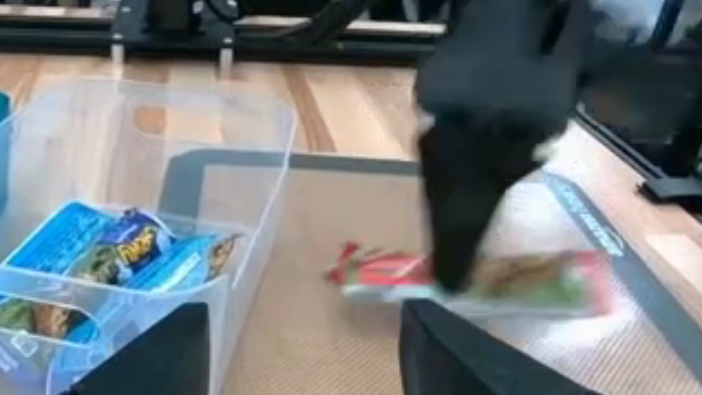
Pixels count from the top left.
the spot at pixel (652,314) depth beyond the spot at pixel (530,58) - 0.134 meters
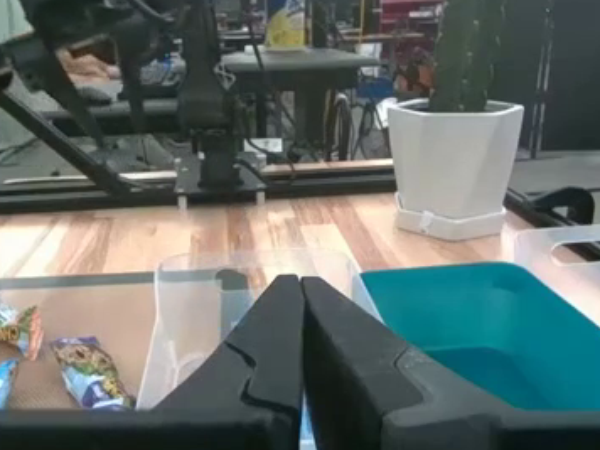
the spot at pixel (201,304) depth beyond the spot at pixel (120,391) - 0.126 meters
